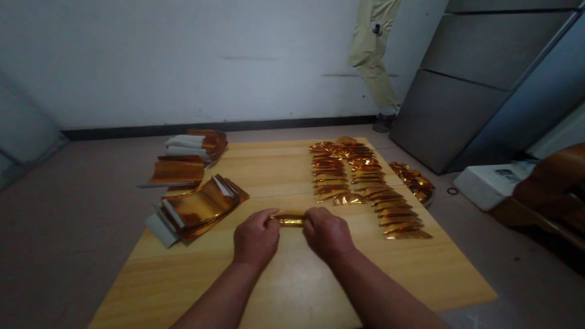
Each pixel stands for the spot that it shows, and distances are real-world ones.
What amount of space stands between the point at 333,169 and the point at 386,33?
1407mm

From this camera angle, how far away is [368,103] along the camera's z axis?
1694 millimetres

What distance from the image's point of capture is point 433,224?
0.44 meters

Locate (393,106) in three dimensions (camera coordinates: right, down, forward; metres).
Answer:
(0.925, -0.694, 1.753)

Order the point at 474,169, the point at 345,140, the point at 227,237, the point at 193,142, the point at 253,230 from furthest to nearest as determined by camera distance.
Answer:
1. the point at 474,169
2. the point at 345,140
3. the point at 193,142
4. the point at 227,237
5. the point at 253,230

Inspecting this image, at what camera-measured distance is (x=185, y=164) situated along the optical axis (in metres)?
0.59

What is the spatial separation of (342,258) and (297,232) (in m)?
0.11

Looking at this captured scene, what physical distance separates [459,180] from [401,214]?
100.1 centimetres

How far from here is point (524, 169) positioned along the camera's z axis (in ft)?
3.38

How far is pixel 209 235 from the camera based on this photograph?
0.46 m

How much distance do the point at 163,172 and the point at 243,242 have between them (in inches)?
14.91

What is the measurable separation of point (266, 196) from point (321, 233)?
0.19 meters

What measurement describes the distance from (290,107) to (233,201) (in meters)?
1.32

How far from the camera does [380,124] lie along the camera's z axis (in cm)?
177.1

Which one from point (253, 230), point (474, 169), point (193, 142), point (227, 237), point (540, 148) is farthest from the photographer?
point (540, 148)

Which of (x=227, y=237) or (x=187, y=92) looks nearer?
(x=227, y=237)

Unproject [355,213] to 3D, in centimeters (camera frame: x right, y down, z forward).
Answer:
(14.2, 14.4, 47.4)

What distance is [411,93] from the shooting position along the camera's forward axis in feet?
4.11

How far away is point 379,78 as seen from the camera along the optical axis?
1502mm

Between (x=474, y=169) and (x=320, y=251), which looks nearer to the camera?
(x=320, y=251)

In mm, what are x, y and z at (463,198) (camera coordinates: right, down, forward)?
(978, 260, 1142)

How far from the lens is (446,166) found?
1.21 metres
